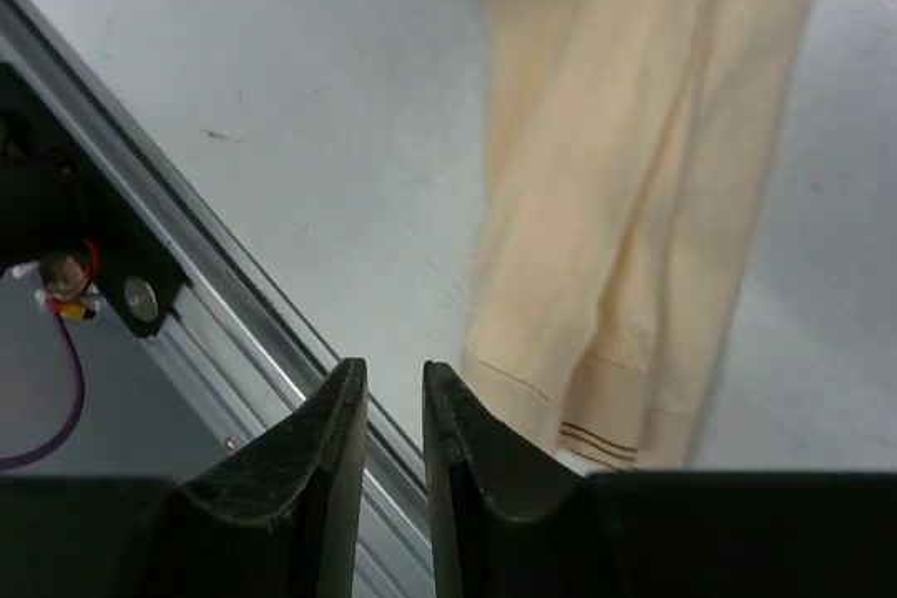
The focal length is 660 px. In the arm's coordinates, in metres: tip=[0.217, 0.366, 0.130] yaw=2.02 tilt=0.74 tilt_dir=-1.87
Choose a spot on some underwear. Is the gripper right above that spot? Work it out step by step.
Underwear: pixel (632, 160)
Going straight down, the gripper lands at: (568, 222)
Error right in the image ≈ 0.019 m
Error up in the image ≈ 0.026 m
Image right, in the arm's axes = (cos(yaw), sin(yaw)) = (cos(2.02), sin(2.02)) = (-0.434, 0.901)
Image up, in the arm's axes = (-sin(yaw), cos(yaw)) = (-0.901, -0.434)
Move = error right × image right + error up × image up = 0.019 × (-0.434, 0.901) + 0.026 × (-0.901, -0.434) = (-0.032, 0.006) m
Target = tip + move = (0.217, 0.366) + (-0.032, 0.006) = (0.185, 0.372) m
Distance to move = √((-0.032)² + 0.006²) = 0.033 m
Lined up (within 0.02 m)? 0.033 ≥ 0.02, so no
